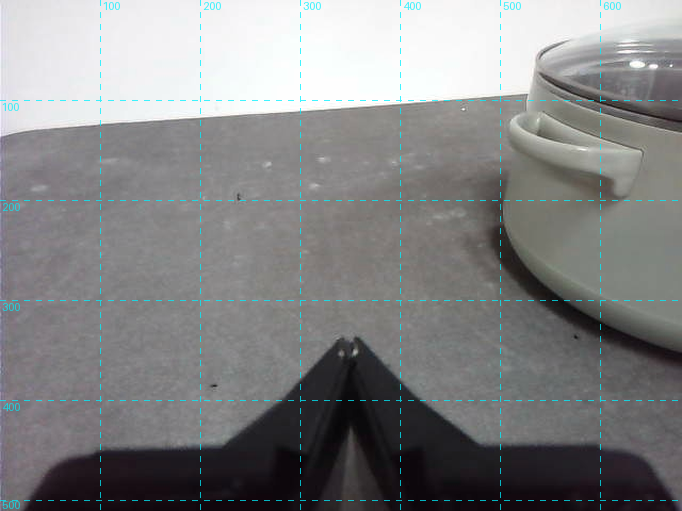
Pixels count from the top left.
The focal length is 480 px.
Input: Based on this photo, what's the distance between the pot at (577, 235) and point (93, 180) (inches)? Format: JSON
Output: {"answer_in": 19.1}
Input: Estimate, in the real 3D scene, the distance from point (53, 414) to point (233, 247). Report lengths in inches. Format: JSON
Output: {"answer_in": 7.0}
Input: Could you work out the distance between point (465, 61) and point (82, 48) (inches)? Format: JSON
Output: {"answer_in": 21.2}
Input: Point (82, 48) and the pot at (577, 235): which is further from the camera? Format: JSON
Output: {"answer": "point (82, 48)"}
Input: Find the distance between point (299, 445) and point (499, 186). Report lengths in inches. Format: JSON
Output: {"answer_in": 17.5}
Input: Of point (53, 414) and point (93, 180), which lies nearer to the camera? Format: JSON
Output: {"answer": "point (53, 414)"}
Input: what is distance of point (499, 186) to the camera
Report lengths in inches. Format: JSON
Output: {"answer_in": 18.9}
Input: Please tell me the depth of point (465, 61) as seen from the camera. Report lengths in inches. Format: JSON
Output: {"answer_in": 29.1}
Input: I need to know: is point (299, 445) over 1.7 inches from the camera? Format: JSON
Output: {"answer": true}
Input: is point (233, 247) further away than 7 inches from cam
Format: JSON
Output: {"answer": true}
